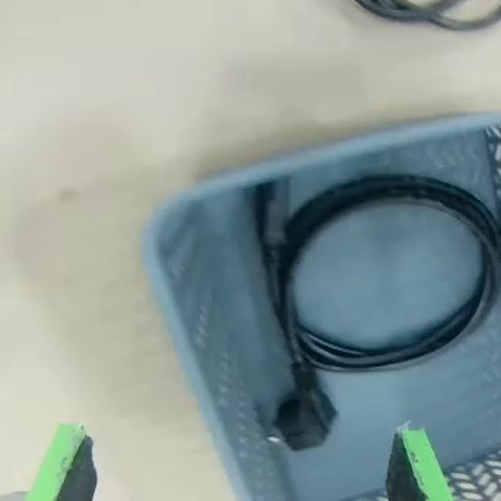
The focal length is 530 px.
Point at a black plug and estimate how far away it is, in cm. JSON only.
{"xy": [304, 419], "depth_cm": 36.1}
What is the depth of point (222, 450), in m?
0.248
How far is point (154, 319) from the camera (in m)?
0.353
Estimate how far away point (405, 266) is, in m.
0.358
